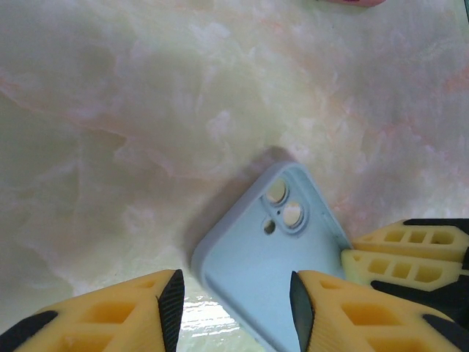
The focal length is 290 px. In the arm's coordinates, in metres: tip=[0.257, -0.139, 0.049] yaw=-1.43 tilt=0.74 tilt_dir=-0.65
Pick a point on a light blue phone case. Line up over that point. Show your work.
Light blue phone case: pixel (245, 264)
Where the gripper would land: (192, 241)
Offset right in the image ≈ 0.028 m
Offset up in the image ≈ -0.014 m
Image right, in the arm's axes = (cos(yaw), sin(yaw)) = (cos(-1.43), sin(-1.43)) = (0.140, -0.990)
Image up, in the arm's axes = (-sin(yaw), cos(yaw)) = (0.990, 0.140)
Move = offset right · image right + offset up · image up = 0.028 · (0.140, -0.990) + (-0.014) · (0.990, 0.140) = (-0.010, -0.030) m
Target = tip + move = (0.257, -0.139) + (-0.010, -0.030) = (0.247, -0.169) m
Distance to move = √((-0.010)² + (-0.030)²) = 0.032 m
Lined up already (within 0.02 m)? 0.032 ≥ 0.02, so no
